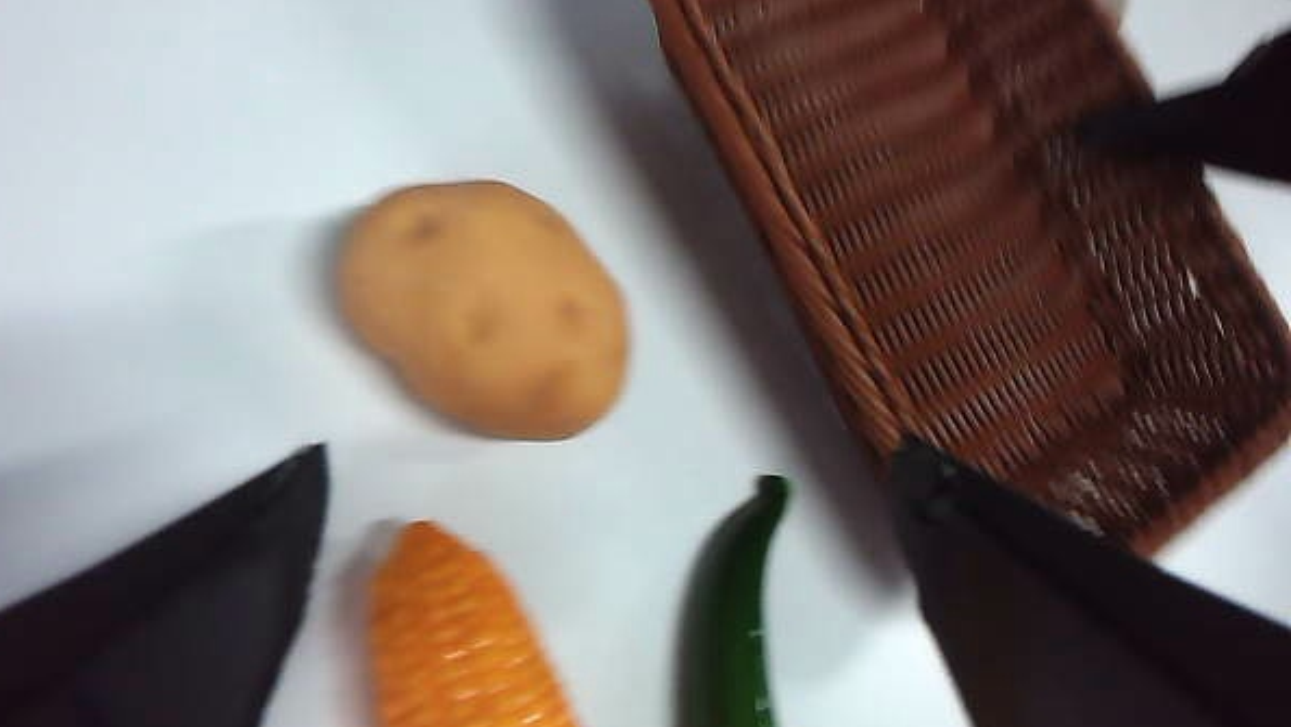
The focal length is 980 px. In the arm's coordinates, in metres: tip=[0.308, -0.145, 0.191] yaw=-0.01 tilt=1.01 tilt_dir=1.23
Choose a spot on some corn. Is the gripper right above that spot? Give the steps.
Corn: pixel (471, 676)
Going straight down, the gripper lands at: (314, 692)
Error right in the image ≈ 0.024 m
Error up in the image ≈ -0.003 m
Image right, in the arm's axes = (cos(yaw), sin(yaw)) = (cos(-0.01), sin(-0.01)) = (1.000, -0.010)
Image up, in the arm's axes = (-sin(yaw), cos(yaw)) = (0.010, 1.000)
Move = error right · image right + error up · image up = 0.024 · (1.000, -0.010) + (-0.003) · (0.010, 1.000) = (0.024, -0.003) m
Target = tip + move = (0.308, -0.145) + (0.024, -0.003) = (0.332, -0.148) m
Length of the move = √(0.024² + (-0.003)²) = 0.024 m
Lined up (within 0.02 m)? 0.024 ≥ 0.02, so no
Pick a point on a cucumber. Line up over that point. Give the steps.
Cucumber: pixel (732, 667)
Going straight down, the gripper lands at: (314, 692)
Error right in the image ≈ 0.110 m
Error up in the image ≈ 0.010 m
Image right, in the arm's axes = (cos(yaw), sin(yaw)) = (cos(-0.01), sin(-0.01)) = (1.000, -0.010)
Image up, in the arm's axes = (-sin(yaw), cos(yaw)) = (0.010, 1.000)
Move = error right · image right + error up · image up = 0.110 · (1.000, -0.010) + 0.010 · (0.010, 1.000) = (0.110, 0.009) m
Target = tip + move = (0.308, -0.145) + (0.110, 0.009) = (0.418, -0.136) m
Length of the move = √(0.110² + 0.009²) = 0.110 m
Lined up before the move (within 0.02 m)? 0.110 ≥ 0.02, so no
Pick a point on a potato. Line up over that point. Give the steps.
Potato: pixel (484, 309)
Going straight down, the gripper lands at: (314, 692)
Error right in the image ≈ 0.016 m
Error up in the image ≈ 0.087 m
Image right, in the arm's axes = (cos(yaw), sin(yaw)) = (cos(-0.01), sin(-0.01)) = (1.000, -0.010)
Image up, in the arm's axes = (-sin(yaw), cos(yaw)) = (0.010, 1.000)
Move = error right · image right + error up · image up = 0.016 · (1.000, -0.010) + 0.087 · (0.010, 1.000) = (0.017, 0.087) m
Target = tip + move = (0.308, -0.145) + (0.017, 0.087) = (0.325, -0.058) m
Length of the move = √(0.017² + 0.087²) = 0.089 m
Lined up before the move (within 0.02 m)? 0.089 ≥ 0.02, so no
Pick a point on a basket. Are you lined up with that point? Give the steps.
Basket: pixel (966, 168)
Going straight down, the gripper lands at: (314, 692)
Error right in the image ≈ 0.227 m
Error up in the image ≈ 0.215 m
Image right, in the arm's axes = (cos(yaw), sin(yaw)) = (cos(-0.01), sin(-0.01)) = (1.000, -0.010)
Image up, in the arm's axes = (-sin(yaw), cos(yaw)) = (0.010, 1.000)
Move = error right · image right + error up · image up = 0.227 · (1.000, -0.010) + 0.215 · (0.010, 1.000) = (0.229, 0.213) m
Target = tip + move = (0.308, -0.145) + (0.229, 0.213) = (0.537, 0.068) m
Length of the move = √(0.229² + 0.213²) = 0.313 m
Lined up (within 0.02 m)? 0.313 ≥ 0.02, so no
